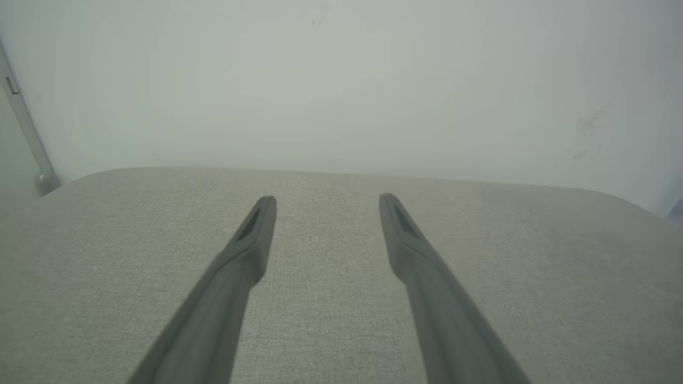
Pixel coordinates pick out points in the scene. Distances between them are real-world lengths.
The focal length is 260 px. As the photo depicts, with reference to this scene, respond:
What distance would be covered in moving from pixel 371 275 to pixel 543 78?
66.6 cm

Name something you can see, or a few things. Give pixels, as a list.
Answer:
- grey vertical strip (21, 123)

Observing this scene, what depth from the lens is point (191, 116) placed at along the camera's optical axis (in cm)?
59.6

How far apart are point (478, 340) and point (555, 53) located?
0.78 m

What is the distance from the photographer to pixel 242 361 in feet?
0.61

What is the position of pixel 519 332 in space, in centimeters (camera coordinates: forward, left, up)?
(22.2, -15.6, -13.2)

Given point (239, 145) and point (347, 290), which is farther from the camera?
point (239, 145)

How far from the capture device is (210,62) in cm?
54.5

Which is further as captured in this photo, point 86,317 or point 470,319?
point 86,317

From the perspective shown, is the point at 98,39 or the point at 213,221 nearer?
the point at 213,221

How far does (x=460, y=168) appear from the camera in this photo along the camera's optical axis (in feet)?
2.33

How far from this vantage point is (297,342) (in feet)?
0.66

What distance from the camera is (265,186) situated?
413mm

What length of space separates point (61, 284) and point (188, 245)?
0.359ft

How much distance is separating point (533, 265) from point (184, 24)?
27.68 inches

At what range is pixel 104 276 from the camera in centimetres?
23.5

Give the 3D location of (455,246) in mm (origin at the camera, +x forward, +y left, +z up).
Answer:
(313, -137, -77)

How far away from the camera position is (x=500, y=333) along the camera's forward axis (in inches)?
8.65
